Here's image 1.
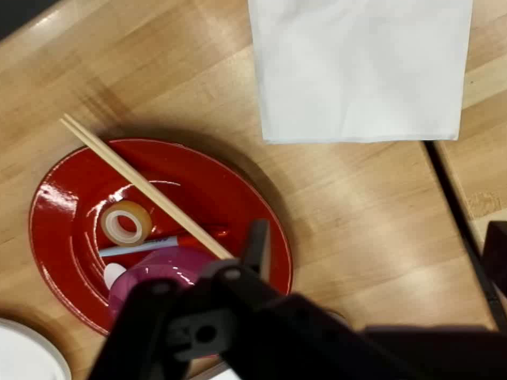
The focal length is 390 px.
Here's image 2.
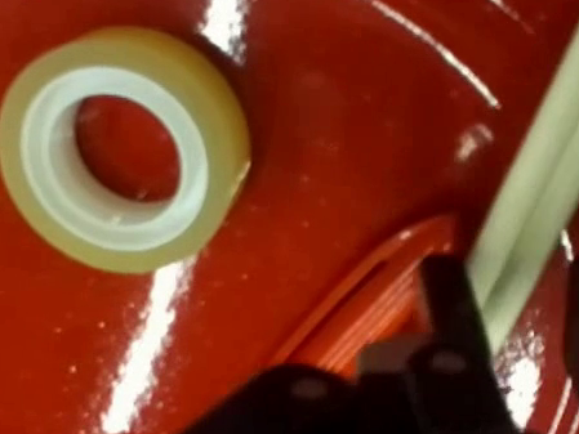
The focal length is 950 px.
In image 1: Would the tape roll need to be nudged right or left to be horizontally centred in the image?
right
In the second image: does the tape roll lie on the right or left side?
left
